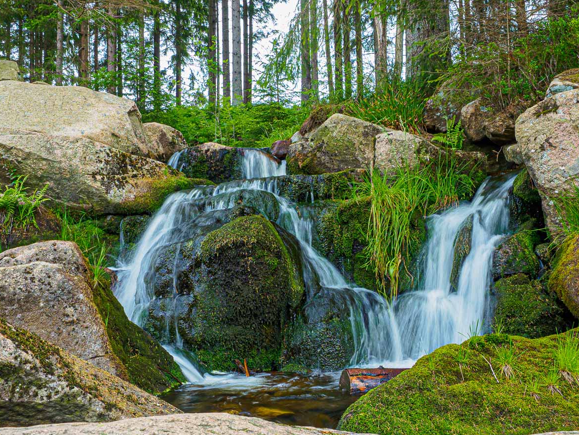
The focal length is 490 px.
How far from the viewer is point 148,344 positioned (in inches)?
188

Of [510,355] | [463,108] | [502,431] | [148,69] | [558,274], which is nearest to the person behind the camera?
[502,431]

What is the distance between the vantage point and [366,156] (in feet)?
27.3

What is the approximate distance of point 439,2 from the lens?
360 inches

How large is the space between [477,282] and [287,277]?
220 centimetres

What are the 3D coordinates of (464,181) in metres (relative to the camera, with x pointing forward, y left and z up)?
(7.26, -2.64, 0.54)

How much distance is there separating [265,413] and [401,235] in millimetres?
3138

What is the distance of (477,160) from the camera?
783 centimetres

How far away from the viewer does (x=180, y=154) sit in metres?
10.3

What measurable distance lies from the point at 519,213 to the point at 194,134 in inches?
403

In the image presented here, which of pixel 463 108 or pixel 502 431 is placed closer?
pixel 502 431

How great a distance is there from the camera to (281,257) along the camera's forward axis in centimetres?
571

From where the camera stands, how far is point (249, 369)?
5.27 m

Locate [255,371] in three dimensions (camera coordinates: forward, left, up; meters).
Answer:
(5.25, 0.36, -1.68)

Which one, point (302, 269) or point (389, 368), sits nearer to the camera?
point (389, 368)

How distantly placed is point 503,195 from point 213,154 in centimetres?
581

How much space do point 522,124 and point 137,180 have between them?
223 inches

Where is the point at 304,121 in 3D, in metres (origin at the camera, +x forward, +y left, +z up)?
(11.58, -0.38, 2.26)

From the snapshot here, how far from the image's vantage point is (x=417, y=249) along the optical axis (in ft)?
20.6

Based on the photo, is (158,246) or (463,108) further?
(463,108)

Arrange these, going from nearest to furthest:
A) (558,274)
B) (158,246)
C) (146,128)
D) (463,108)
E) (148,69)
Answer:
1. (558,274)
2. (158,246)
3. (463,108)
4. (146,128)
5. (148,69)

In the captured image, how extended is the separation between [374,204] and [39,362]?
15.6 ft

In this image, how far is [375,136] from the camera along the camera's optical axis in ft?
27.7
